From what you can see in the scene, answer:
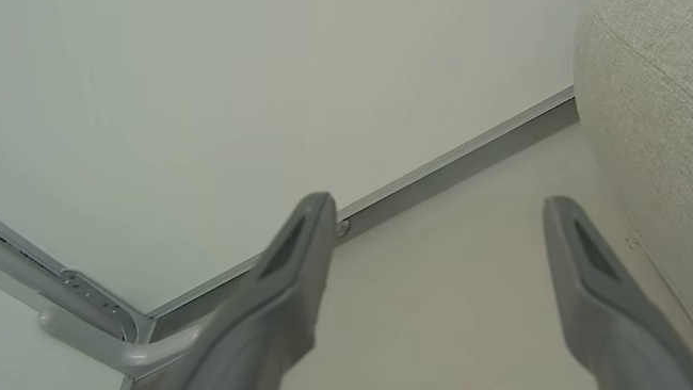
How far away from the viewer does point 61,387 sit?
81.5cm

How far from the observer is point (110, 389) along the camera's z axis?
2.885 feet

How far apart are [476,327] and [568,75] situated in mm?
387

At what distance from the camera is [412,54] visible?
71.4 centimetres

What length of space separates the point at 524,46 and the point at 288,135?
0.37m

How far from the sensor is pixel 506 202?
764 mm

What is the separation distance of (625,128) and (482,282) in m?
0.39

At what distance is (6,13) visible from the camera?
2.247 feet

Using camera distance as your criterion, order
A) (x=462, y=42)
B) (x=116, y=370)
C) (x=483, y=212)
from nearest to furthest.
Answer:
(x=462, y=42)
(x=483, y=212)
(x=116, y=370)

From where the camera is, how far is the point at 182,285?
98.1 centimetres

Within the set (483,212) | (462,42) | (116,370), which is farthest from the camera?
(116,370)

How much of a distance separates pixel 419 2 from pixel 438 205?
1.104 feet

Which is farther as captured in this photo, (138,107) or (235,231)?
(235,231)

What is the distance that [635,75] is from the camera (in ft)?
1.06

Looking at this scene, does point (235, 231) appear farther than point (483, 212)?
Yes

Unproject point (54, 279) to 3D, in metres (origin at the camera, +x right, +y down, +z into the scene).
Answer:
(-0.479, 0.139, 0.941)

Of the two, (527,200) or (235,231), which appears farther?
(235,231)

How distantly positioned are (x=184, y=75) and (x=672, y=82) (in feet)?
2.02

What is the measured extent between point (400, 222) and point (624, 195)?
0.51 m

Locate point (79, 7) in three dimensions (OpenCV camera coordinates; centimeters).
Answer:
(-33.0, -23.4, 68.2)

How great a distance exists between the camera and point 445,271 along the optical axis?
0.75 meters

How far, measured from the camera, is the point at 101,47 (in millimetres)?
713

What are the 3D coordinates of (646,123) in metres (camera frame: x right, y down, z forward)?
(0.191, -0.045, 0.309)
